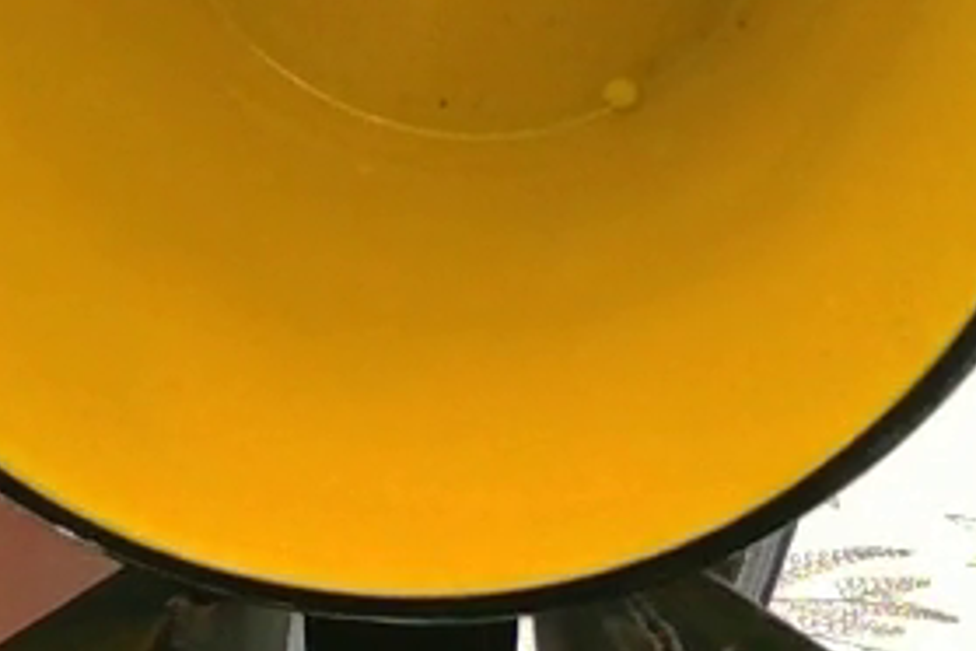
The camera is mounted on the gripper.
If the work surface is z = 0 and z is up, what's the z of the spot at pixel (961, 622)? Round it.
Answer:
Measured up from the work surface, the spot at pixel (961, 622) is at 0.00 m.
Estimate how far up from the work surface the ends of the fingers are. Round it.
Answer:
The fingertips are 0.04 m off the work surface.
